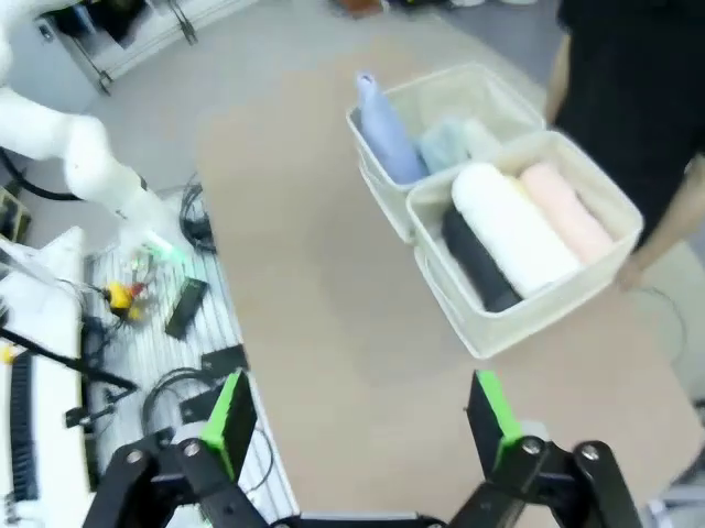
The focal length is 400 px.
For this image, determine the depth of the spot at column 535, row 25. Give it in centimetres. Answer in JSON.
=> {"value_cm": 230}
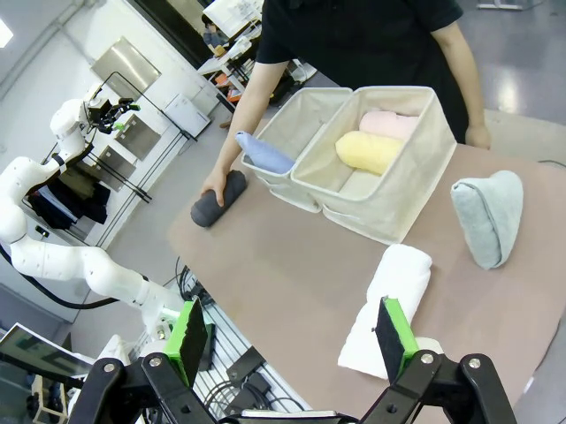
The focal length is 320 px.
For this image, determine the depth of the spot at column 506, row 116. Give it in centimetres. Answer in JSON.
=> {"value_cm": 151}
